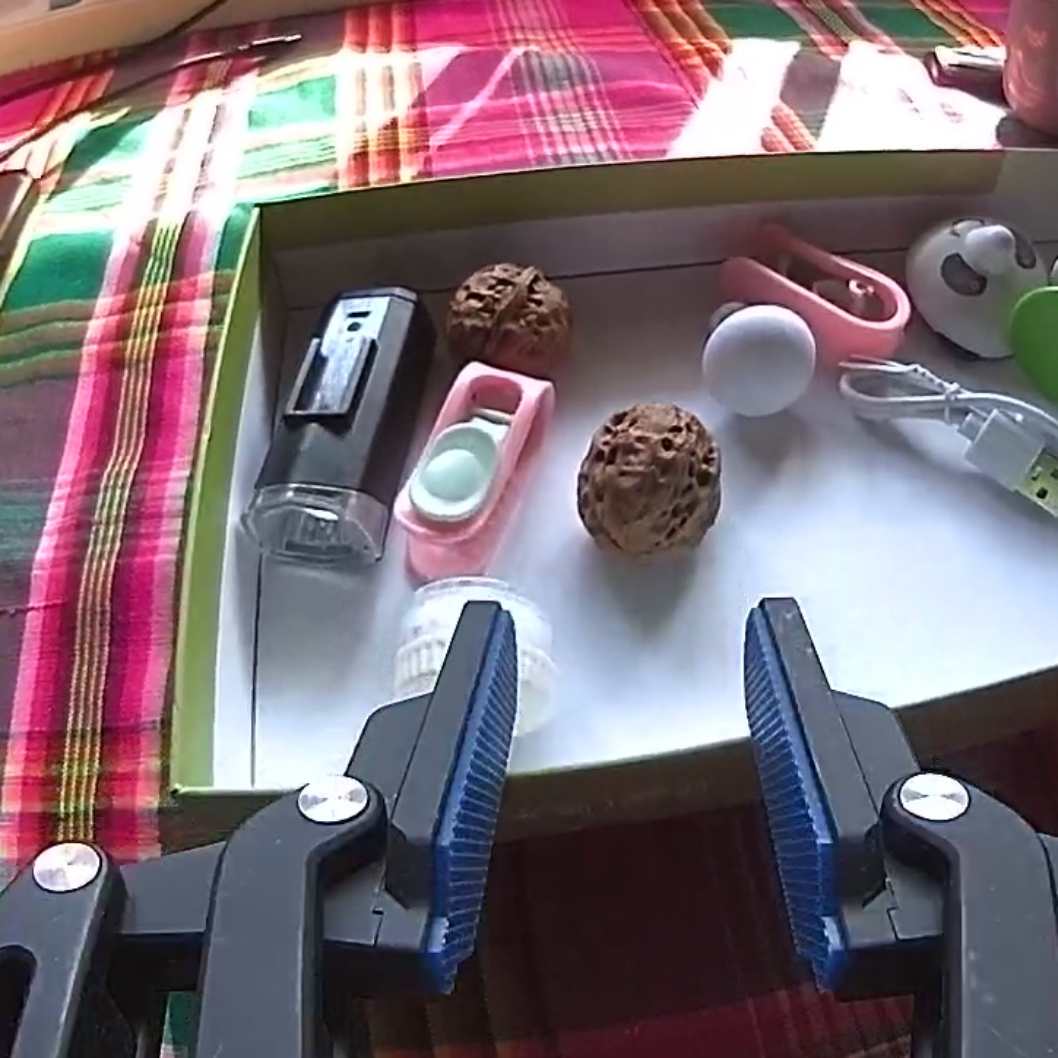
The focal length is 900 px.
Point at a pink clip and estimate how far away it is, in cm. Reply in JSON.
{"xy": [778, 271], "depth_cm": 22.5}
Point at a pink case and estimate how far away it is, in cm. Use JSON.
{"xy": [485, 389], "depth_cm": 18.6}
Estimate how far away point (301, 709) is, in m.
0.153
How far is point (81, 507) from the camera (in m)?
0.183
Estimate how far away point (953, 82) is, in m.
0.332
